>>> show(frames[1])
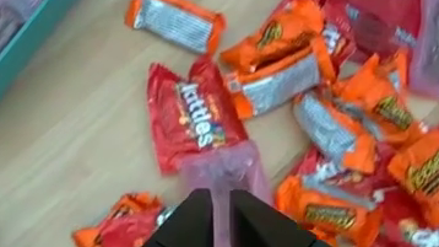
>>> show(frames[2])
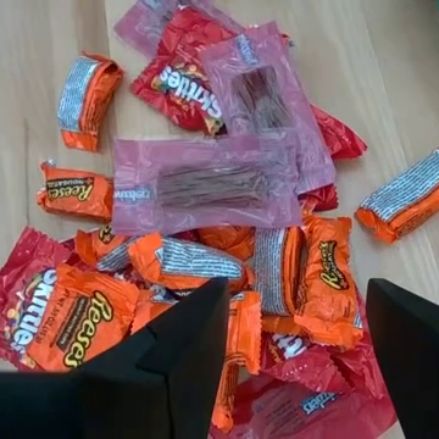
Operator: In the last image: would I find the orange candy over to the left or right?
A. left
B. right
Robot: A
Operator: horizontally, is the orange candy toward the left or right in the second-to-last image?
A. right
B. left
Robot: A
